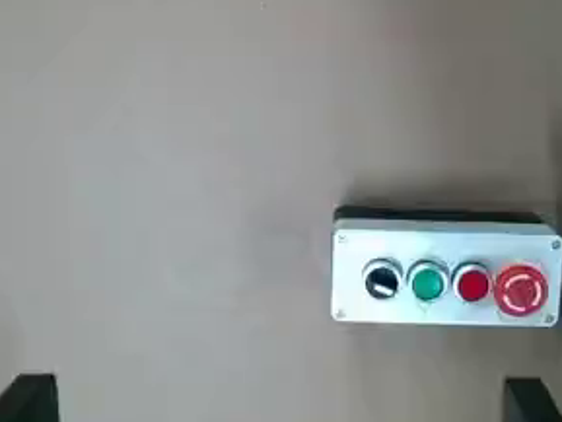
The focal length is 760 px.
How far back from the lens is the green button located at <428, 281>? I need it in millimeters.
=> ~548 millimeters.
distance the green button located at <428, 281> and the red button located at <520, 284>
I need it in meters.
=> ~0.065 meters.
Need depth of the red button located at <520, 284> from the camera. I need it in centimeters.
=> ~53.9 centimeters.
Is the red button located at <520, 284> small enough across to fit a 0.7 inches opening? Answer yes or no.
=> No.
